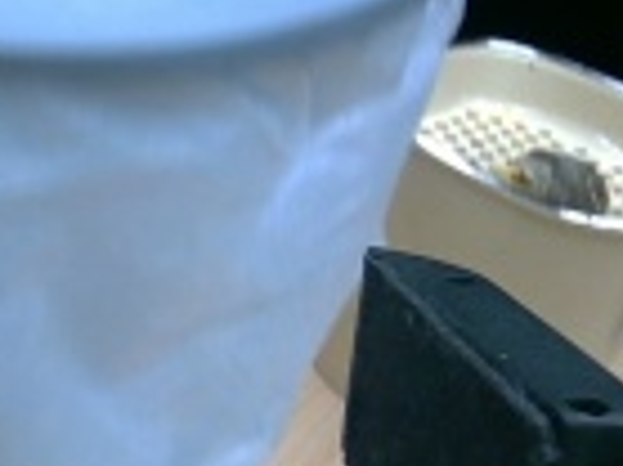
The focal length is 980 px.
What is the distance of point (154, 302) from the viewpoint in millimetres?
157

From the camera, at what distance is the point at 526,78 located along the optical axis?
51.0cm

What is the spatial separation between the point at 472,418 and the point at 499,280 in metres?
0.32

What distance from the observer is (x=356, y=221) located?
196mm

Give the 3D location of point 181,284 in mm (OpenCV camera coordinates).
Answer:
(-21, 8, 159)

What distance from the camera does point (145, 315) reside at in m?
0.16

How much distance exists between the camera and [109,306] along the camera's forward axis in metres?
0.15

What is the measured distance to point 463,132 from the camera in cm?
48.2

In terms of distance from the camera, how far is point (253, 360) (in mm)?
190

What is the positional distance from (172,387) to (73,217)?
0.05 m

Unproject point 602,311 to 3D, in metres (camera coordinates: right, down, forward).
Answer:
(0.109, 0.032, 0.416)

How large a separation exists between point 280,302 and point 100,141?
0.06m

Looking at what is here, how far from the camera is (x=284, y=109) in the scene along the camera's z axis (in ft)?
0.52

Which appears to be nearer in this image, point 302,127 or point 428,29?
point 302,127

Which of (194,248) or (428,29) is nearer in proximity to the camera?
(194,248)

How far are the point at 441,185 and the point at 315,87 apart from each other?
241mm

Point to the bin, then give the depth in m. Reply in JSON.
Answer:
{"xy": [6, 266], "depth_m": 0.135}

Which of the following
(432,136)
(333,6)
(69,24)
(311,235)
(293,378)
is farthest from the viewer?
(432,136)
